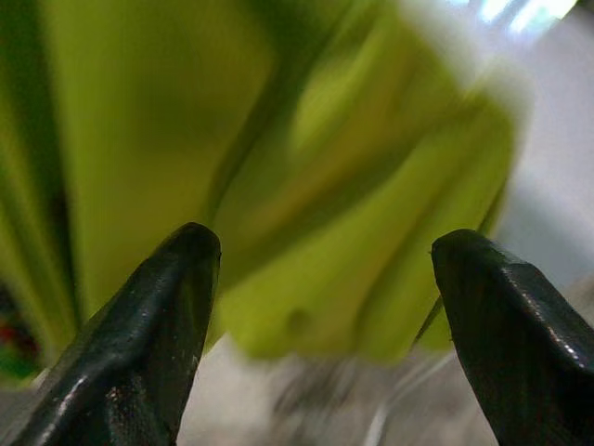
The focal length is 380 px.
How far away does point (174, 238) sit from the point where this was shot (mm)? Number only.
85

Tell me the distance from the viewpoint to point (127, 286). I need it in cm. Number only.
6.7

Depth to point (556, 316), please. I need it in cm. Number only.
6.2

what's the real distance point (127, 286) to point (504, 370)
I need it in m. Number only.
0.070

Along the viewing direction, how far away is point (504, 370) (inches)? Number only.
2.7

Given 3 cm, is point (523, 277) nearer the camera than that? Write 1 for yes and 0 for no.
0

